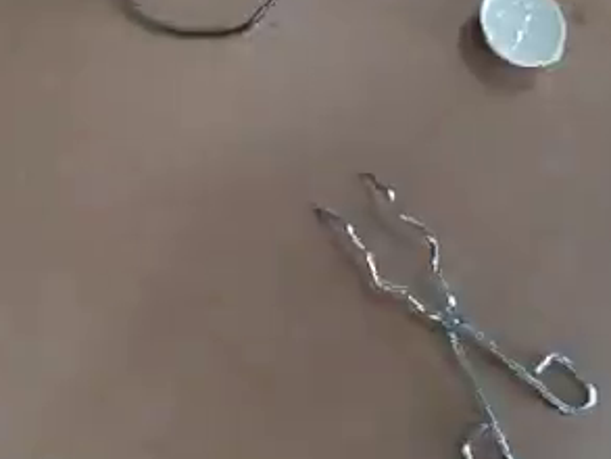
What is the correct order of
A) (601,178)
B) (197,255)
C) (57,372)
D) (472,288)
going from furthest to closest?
(601,178), (472,288), (197,255), (57,372)

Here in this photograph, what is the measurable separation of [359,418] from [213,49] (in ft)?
0.851

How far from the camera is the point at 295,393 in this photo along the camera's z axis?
0.514 metres

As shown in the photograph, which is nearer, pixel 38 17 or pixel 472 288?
pixel 38 17

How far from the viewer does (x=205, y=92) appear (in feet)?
1.733

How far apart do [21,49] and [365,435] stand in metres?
0.328

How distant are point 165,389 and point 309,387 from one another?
9.1 cm

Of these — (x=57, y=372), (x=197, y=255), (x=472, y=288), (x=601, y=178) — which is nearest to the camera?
(x=57, y=372)

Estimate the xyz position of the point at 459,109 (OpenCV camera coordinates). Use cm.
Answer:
(10.9, -8.5, 57.8)

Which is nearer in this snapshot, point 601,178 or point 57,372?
point 57,372

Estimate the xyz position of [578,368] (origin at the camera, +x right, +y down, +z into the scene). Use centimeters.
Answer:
(19.0, 9.7, 57.2)

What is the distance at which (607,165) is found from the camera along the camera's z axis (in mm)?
606

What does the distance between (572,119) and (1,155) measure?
402mm

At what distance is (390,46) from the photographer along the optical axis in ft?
1.874

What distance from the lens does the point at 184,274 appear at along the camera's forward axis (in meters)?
0.506

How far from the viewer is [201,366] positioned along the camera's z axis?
500 millimetres

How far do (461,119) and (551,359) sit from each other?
0.178 meters

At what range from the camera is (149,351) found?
1.616 ft

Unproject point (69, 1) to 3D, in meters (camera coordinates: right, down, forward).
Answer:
(-0.152, -0.147, 0.513)

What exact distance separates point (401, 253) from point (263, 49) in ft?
0.545

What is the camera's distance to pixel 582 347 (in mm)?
576

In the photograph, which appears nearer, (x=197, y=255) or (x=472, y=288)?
(x=197, y=255)

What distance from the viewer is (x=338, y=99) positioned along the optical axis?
1.817 feet
